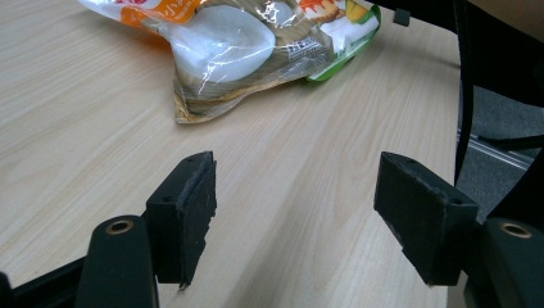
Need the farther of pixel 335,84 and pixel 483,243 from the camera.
pixel 335,84
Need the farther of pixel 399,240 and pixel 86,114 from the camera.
pixel 86,114
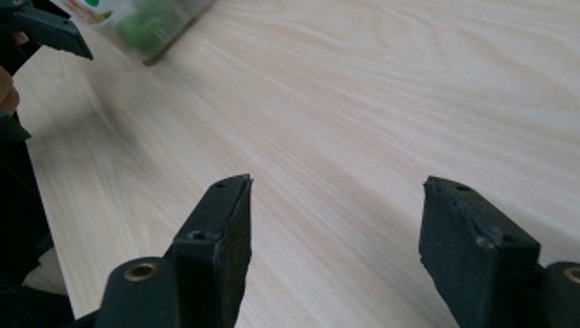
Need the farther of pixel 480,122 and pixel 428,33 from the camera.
pixel 428,33
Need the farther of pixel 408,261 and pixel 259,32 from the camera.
pixel 259,32
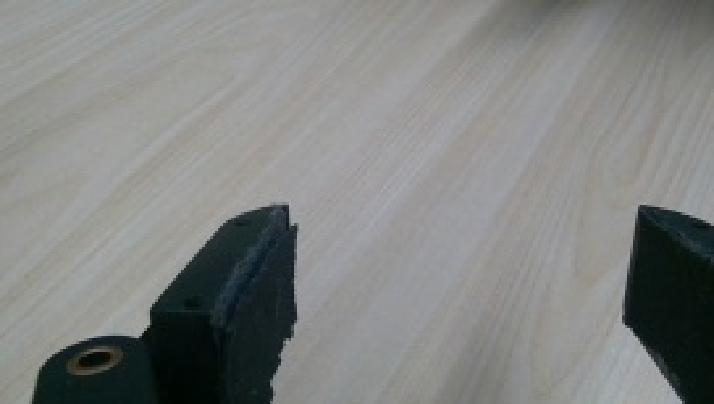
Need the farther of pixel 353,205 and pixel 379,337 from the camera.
pixel 353,205
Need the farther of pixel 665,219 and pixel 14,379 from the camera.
pixel 14,379
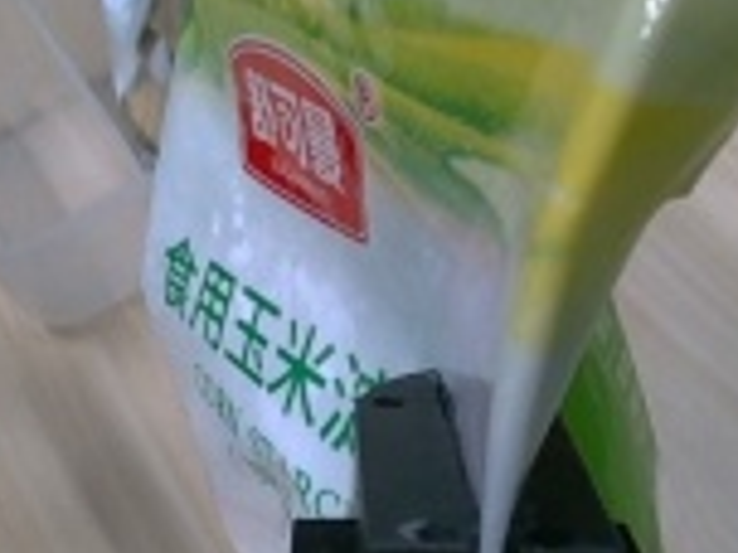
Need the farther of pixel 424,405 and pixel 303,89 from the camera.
pixel 303,89
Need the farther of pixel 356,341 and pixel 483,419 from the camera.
pixel 356,341
